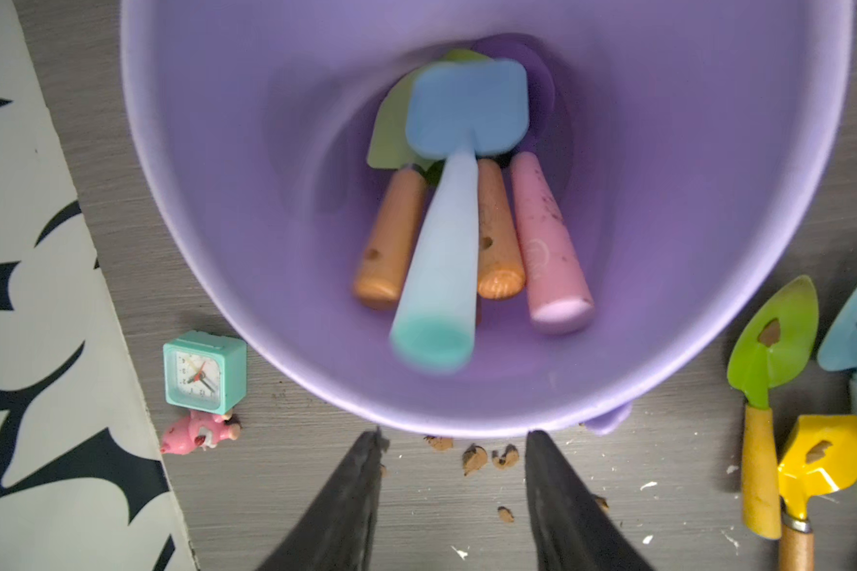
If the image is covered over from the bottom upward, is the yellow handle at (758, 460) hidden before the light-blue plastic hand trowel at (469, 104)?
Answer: yes
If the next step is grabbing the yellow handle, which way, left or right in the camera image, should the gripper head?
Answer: right
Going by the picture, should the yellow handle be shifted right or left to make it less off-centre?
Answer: left
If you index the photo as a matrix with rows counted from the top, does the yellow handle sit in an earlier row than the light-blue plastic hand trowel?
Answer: no
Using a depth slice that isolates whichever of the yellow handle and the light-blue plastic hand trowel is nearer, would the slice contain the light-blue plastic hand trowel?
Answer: yes
